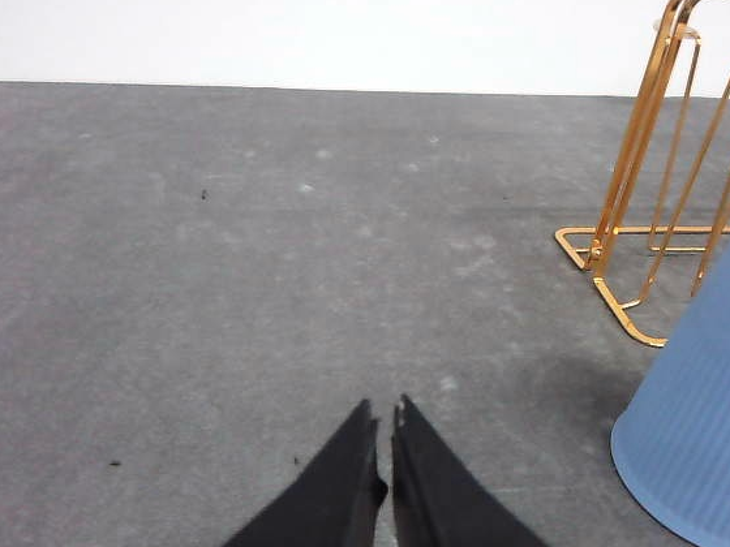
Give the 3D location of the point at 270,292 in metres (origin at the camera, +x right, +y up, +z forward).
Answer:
(-0.055, -0.011, 0.349)

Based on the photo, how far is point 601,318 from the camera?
34.1 cm

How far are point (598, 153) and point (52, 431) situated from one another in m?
0.508

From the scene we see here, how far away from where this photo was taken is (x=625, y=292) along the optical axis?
0.364 meters

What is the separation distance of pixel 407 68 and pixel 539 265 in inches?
15.34

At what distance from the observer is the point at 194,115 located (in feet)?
1.968

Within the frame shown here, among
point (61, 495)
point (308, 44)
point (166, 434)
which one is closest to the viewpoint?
point (61, 495)

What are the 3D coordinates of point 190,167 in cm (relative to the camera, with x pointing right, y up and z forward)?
(-14.3, 8.7, 49.2)

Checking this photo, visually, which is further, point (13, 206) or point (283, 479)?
point (13, 206)

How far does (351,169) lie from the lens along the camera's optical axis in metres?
0.505

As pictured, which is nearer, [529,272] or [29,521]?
[29,521]

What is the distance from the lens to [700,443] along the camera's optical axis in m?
0.212

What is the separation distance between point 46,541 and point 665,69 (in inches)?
13.63

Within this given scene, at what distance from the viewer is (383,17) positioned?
0.660 m

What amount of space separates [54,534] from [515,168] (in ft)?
1.432

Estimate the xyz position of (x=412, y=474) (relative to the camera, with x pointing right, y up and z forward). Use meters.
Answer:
(0.007, -0.031, 0.092)

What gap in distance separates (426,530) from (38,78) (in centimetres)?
73.6

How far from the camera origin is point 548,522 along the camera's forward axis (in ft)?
0.753

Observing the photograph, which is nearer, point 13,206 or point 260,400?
point 260,400

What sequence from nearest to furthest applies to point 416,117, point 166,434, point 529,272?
point 166,434, point 529,272, point 416,117

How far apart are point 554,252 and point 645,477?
7.70 inches

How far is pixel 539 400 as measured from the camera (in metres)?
0.284

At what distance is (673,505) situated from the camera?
0.226 metres
